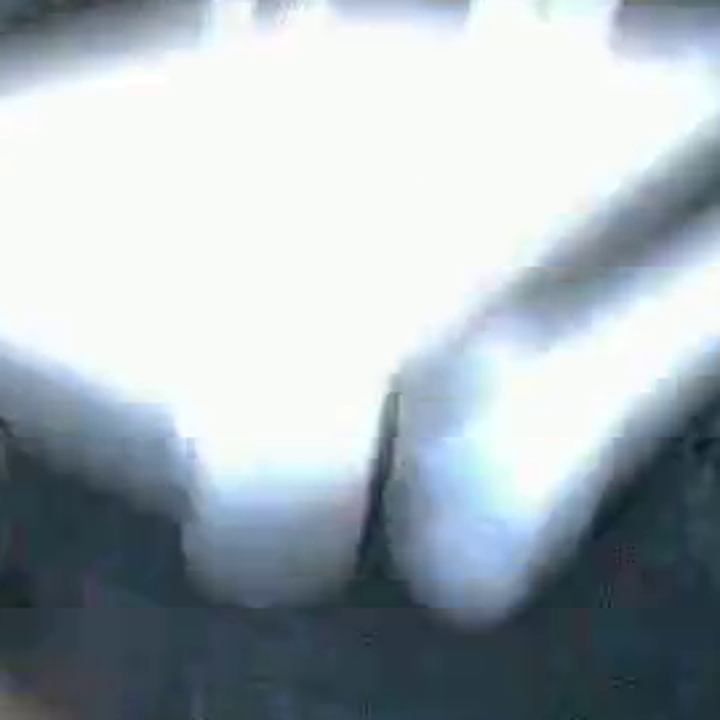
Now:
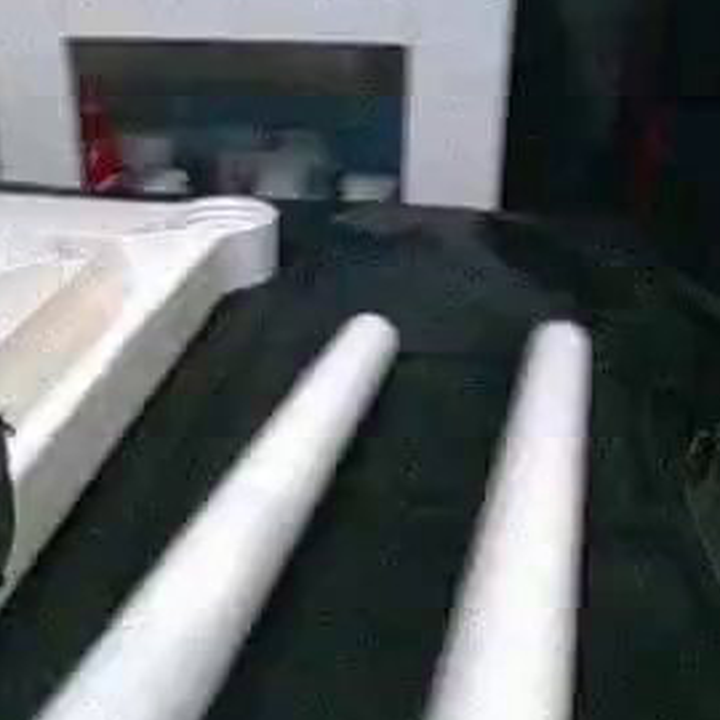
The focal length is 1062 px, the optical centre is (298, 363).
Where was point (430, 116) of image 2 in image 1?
out of view
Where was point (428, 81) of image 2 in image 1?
out of view
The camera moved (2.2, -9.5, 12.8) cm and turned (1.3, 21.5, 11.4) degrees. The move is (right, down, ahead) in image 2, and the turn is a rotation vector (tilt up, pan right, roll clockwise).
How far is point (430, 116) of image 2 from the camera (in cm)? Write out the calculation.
Match in image 1: out of view, so can't triangulate
Depth ≈ 72.8 cm
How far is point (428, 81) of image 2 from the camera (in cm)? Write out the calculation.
Match in image 1: out of view, so can't triangulate
Depth ≈ 72.0 cm
